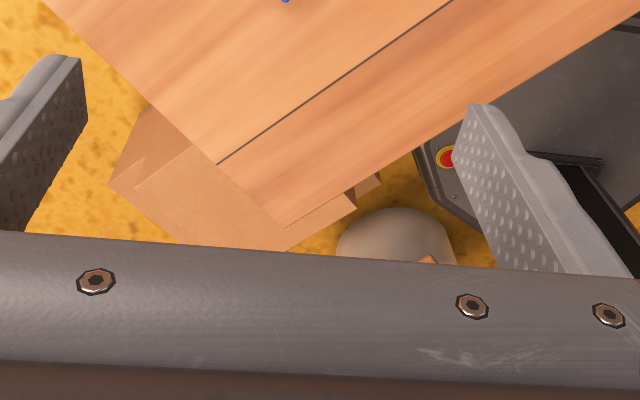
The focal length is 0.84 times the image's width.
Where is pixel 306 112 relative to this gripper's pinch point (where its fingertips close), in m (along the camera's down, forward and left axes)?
(-0.027, 0.167, -0.004)

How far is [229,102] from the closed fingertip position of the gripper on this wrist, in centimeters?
16.9

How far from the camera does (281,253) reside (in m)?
0.079

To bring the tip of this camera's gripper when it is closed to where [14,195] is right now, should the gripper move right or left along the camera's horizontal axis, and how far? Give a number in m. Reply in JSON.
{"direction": "left", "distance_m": 0.051}

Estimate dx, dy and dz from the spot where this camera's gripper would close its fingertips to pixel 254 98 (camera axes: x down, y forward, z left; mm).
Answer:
(-34, 160, 27)

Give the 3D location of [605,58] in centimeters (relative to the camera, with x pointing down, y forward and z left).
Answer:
(-22.0, 84.4, -44.4)

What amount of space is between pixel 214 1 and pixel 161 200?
50.1 cm

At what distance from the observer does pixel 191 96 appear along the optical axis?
31.8 centimetres

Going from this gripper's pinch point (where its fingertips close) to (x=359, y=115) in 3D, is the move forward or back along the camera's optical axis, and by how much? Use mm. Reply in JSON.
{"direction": "forward", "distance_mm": 170}

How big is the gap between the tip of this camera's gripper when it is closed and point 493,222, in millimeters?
68

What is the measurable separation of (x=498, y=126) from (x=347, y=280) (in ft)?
0.305

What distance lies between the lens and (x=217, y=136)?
336mm

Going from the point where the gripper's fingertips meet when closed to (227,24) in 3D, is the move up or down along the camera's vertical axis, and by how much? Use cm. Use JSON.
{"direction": "up", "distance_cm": 6.9}

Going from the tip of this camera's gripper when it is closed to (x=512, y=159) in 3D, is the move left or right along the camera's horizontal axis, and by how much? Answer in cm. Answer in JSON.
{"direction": "right", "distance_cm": 6.1}

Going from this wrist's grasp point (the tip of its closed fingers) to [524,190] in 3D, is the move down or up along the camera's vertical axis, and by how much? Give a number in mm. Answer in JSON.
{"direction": "down", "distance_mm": 24}

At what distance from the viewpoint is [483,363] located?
2.68 inches

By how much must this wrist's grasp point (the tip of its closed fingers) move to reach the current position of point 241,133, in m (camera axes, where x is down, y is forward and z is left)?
(-0.015, 0.174, 0.037)

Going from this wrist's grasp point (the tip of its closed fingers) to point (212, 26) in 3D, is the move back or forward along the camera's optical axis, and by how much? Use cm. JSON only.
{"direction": "forward", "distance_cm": 13.3}

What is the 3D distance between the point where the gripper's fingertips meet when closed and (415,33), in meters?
0.168

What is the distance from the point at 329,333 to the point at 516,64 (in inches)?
11.34
